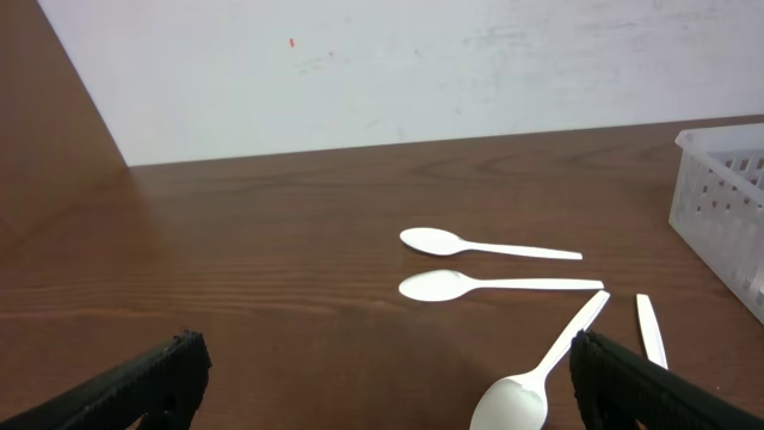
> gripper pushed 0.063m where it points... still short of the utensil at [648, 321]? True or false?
true
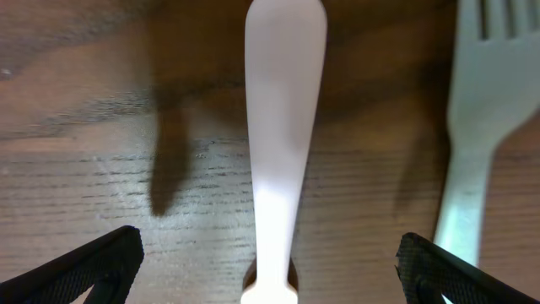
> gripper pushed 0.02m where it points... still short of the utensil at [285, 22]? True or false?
false
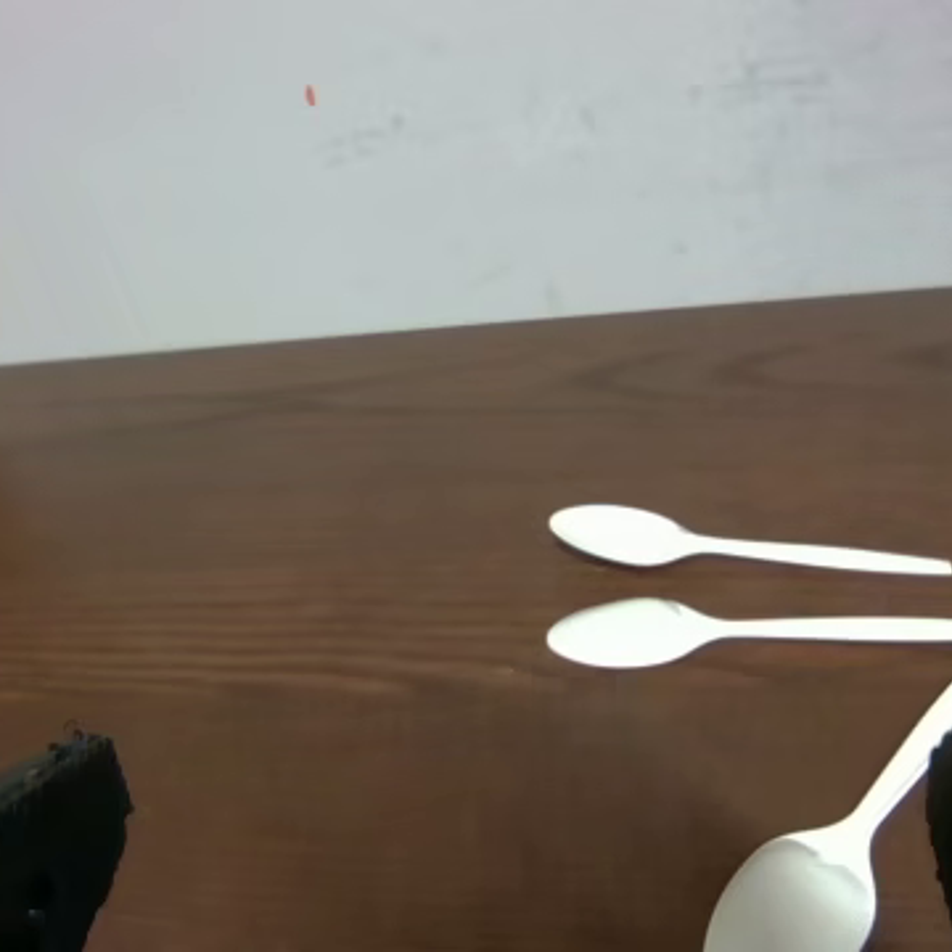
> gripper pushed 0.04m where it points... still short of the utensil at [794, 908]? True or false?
true
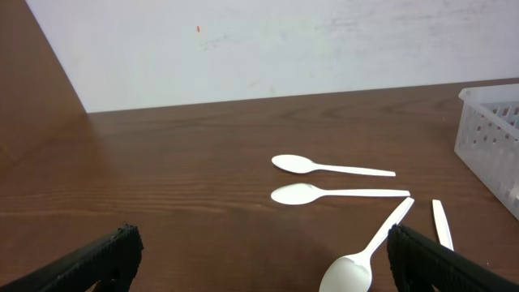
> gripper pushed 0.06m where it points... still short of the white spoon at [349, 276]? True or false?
true
